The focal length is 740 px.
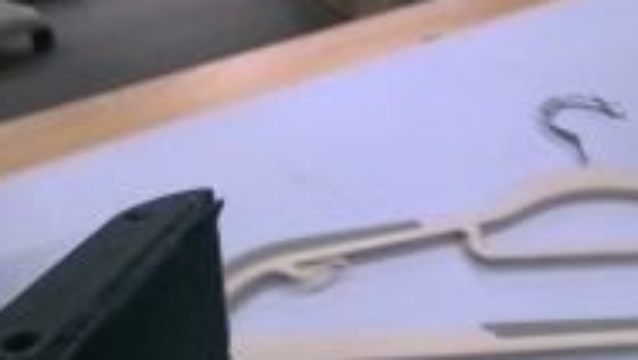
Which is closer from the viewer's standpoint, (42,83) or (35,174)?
(35,174)

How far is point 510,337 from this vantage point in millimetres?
312

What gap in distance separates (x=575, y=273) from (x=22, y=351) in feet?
1.02

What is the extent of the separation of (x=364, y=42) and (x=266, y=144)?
0.18 m

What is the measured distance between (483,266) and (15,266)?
0.22 meters

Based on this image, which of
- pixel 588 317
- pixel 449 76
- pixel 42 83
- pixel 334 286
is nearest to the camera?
pixel 588 317

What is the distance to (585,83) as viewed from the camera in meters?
0.48

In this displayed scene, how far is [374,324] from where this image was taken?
32.9 centimetres

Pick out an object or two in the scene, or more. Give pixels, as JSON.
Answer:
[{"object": "hanger", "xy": [619, 188]}]

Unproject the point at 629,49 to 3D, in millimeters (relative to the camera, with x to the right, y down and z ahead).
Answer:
(233, -99, 524)

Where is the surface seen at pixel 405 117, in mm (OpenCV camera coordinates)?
(56, -40, 465)

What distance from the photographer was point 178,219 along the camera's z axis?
9.2 centimetres

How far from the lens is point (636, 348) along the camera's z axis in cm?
30.3

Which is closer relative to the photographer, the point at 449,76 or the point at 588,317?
the point at 588,317

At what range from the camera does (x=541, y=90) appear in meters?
0.48

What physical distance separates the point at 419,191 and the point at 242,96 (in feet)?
0.60

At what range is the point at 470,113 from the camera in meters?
0.46

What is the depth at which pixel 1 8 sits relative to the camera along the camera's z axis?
1.88m
